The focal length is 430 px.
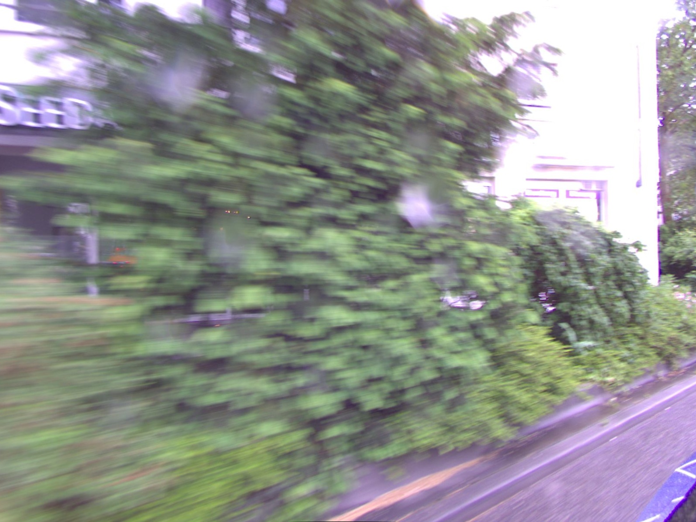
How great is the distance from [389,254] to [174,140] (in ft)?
4.43

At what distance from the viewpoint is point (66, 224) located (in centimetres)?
198

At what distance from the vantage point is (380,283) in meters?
2.61

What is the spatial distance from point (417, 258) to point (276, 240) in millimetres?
1116

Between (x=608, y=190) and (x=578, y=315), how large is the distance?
7519 mm

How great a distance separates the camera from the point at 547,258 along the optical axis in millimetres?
4911

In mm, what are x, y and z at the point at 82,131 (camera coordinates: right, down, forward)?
(-1728, -813, 2784)

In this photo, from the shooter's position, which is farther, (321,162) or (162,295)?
(321,162)

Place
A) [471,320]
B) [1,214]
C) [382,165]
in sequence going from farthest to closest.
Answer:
[471,320] → [382,165] → [1,214]

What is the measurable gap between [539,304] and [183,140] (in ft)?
15.2

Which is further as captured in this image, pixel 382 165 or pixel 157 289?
pixel 382 165

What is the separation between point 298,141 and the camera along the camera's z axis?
252 centimetres

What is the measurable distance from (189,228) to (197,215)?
0.26 feet

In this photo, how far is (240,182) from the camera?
2.27 metres

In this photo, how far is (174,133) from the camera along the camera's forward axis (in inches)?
83.6

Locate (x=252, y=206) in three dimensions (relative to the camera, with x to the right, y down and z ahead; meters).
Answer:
(-0.52, -0.28, 2.31)

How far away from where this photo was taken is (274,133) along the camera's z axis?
2815mm

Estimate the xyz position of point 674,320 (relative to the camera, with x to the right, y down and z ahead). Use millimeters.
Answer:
(4303, 755, 5753)

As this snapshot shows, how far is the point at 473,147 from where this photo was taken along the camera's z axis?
122 inches

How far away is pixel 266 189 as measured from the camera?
2356mm

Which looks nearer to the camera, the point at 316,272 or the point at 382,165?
the point at 316,272

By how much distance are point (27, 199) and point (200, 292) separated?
0.98m

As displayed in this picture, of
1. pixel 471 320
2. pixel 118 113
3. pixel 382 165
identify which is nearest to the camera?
pixel 118 113
